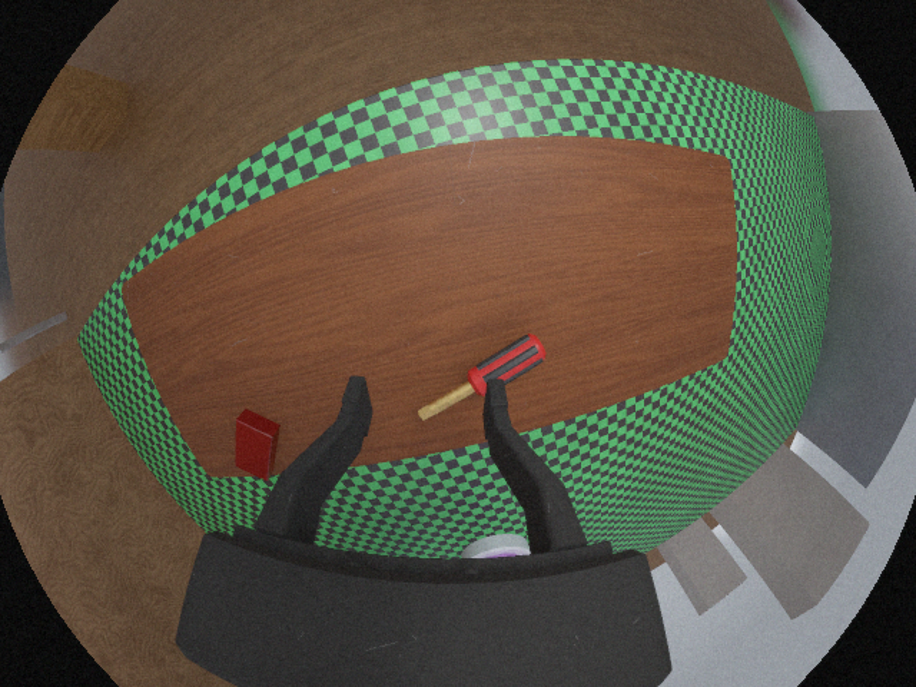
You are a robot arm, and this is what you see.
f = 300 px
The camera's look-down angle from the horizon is 69°.
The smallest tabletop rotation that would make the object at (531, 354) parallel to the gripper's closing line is 33°.
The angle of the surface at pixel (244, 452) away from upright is 89°.
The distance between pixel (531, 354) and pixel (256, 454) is 24.6 centimeters.
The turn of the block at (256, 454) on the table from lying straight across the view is 64°.
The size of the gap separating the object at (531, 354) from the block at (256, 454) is 12.6 centimeters.
